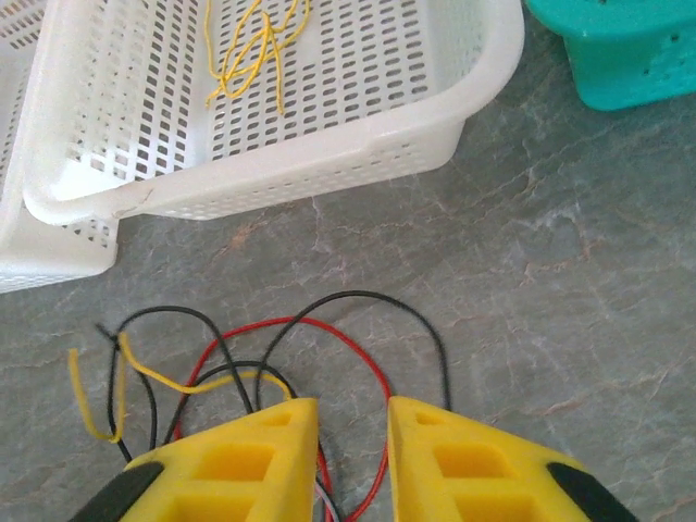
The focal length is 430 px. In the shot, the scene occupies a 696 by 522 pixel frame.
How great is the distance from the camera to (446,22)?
0.26 m

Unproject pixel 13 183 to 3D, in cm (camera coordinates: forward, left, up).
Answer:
(23.9, 19.2, 4.2)

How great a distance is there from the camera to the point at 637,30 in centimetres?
13.8

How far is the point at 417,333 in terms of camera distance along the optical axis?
0.791 feet

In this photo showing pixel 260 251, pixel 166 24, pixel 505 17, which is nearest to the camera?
pixel 505 17

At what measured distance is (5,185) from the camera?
9.43 inches

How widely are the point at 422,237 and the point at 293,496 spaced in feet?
0.68

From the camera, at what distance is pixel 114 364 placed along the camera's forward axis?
31.2cm

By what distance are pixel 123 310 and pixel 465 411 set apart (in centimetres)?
25.9

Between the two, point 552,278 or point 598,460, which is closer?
point 598,460

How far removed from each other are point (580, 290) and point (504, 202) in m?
0.06

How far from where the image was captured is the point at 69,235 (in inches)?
11.25

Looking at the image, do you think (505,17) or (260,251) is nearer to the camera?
(505,17)

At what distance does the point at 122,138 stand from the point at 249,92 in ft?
0.33

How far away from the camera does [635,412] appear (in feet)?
0.64

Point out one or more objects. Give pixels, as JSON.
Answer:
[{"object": "red cable", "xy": [377, 368]}, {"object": "loose yellow cable", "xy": [252, 49]}]

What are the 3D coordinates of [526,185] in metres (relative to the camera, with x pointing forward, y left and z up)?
(0.243, -0.100, 0.041)

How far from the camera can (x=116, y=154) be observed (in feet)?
0.90
